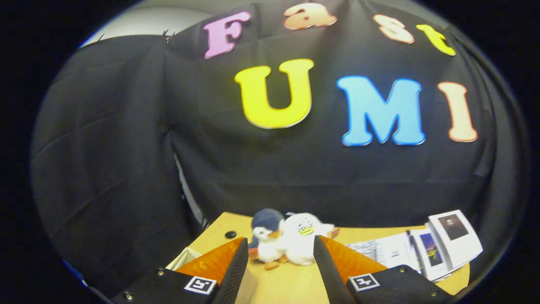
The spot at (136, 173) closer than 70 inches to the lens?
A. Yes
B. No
A. Yes
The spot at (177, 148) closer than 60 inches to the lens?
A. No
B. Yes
B. Yes
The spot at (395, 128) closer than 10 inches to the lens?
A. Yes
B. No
B. No
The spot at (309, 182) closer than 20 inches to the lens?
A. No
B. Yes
A. No
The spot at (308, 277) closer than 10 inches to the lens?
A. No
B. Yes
A. No
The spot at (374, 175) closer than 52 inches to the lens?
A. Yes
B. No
A. Yes
